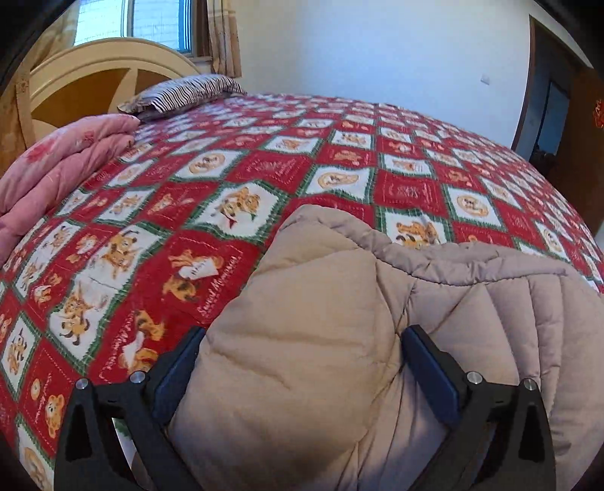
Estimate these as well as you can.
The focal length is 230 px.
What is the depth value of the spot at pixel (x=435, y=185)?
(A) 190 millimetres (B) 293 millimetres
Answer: (B)
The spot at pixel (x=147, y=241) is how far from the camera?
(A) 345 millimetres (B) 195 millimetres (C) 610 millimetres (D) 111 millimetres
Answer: (B)
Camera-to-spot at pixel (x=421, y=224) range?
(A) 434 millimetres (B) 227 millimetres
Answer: (B)
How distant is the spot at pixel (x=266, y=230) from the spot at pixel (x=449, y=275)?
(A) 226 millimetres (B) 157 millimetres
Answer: (B)
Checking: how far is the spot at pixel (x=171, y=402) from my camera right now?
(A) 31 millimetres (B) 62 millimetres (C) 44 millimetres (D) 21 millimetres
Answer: (B)
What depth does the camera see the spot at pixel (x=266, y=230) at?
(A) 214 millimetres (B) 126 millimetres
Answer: (A)
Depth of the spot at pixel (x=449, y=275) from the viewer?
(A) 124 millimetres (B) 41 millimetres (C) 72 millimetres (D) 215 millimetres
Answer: (A)
